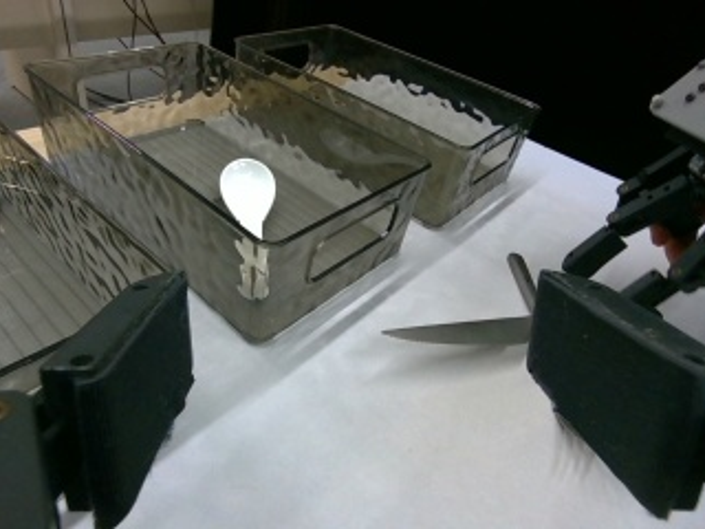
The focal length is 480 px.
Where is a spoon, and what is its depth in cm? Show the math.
Pixel: (247, 181)
Edge pixels: (223, 198), (274, 198)
Size in pixels = 274 - 223 = 51 px
Physical size ≈ 3.8 cm
Distance = focal length * physical size / size in pixels = 480 * 3.8 / 51 = 35.8 cm
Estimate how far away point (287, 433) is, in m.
0.237
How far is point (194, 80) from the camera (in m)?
0.446
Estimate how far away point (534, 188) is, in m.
0.484
